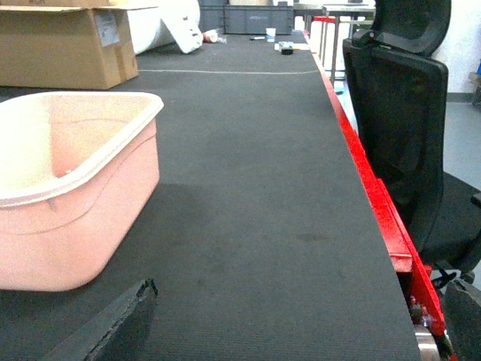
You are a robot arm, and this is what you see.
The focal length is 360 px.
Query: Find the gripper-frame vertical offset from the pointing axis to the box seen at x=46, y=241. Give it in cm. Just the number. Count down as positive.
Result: 11.8
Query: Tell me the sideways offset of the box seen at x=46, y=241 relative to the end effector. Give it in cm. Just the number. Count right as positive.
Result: -21.4
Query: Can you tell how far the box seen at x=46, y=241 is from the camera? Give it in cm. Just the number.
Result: 32.7
